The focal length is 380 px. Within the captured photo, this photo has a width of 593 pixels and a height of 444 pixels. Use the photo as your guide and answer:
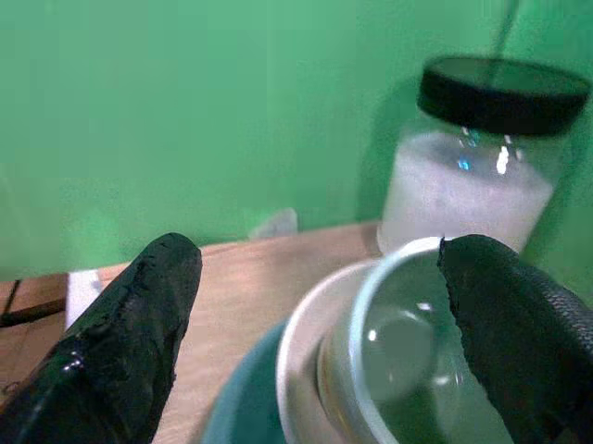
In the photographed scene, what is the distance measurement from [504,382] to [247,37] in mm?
234

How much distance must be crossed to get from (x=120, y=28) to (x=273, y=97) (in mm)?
101

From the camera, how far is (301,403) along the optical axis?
0.156 m

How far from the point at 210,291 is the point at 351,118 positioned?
16.6 cm

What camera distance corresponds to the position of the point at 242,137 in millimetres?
272

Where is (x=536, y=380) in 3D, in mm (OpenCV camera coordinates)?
(41, 28, 65)

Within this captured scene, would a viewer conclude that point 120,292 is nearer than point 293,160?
Yes

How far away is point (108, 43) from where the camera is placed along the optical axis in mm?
222

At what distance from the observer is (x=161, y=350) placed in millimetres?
75

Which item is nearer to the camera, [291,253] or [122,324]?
[122,324]

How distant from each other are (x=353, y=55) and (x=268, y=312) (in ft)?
0.617

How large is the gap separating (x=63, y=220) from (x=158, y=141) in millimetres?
93

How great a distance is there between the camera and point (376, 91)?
0.914ft

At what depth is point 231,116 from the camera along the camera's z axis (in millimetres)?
262

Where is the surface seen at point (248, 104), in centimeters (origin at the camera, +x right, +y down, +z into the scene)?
(-3.4, -8.0, 26.1)

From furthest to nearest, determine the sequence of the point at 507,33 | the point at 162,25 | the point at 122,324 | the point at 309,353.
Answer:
1. the point at 507,33
2. the point at 162,25
3. the point at 309,353
4. the point at 122,324

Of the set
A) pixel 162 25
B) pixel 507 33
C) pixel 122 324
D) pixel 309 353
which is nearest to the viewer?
pixel 122 324

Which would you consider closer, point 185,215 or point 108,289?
point 108,289

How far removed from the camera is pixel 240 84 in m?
0.253

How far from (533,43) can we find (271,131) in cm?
19.2

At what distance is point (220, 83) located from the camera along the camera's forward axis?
249mm

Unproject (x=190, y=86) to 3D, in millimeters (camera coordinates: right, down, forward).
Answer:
(-70, -87, 246)

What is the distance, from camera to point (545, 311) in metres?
0.065
